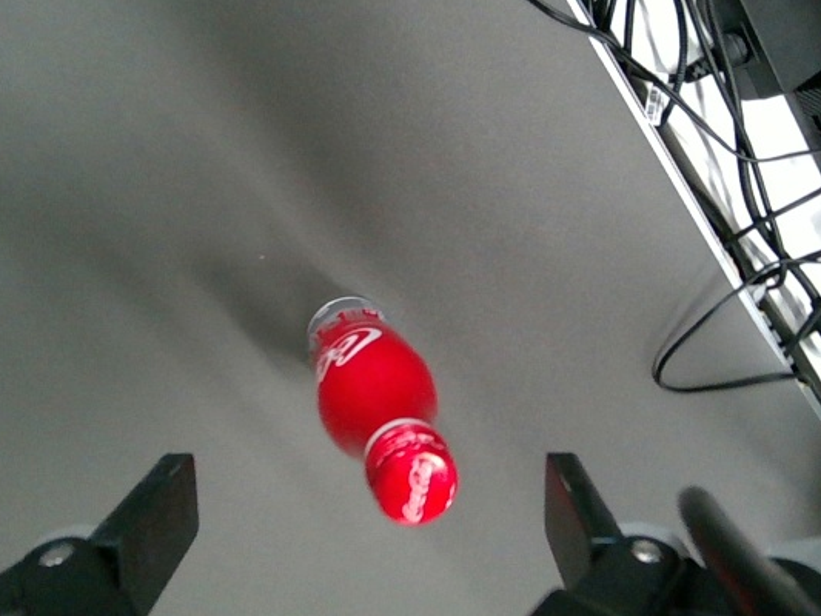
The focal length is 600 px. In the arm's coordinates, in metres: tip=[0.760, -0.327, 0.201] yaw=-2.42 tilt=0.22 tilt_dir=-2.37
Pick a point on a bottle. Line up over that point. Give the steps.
Bottle: pixel (376, 390)
Where the gripper would land: (327, 357)
Offset right in the image ≈ 0.016 m
Offset up in the image ≈ -0.005 m
Image right, in the arm's axes = (cos(yaw), sin(yaw)) = (cos(-2.42), sin(-2.42)) = (-0.751, -0.661)
Image up, in the arm's axes = (-sin(yaw), cos(yaw)) = (0.661, -0.751)
Move = offset right × image right + offset up × image up = 0.016 × (-0.751, -0.661) + (-0.005) × (0.661, -0.751) = (-0.015, -0.007) m
Goal = tip + move = (0.760, -0.327) + (-0.015, -0.007) = (0.745, -0.334) m
Distance to move = √((-0.015)² + (-0.007)²) = 0.017 m
Lined up already (within 0.02 m)? 0.017 < 0.02, so yes
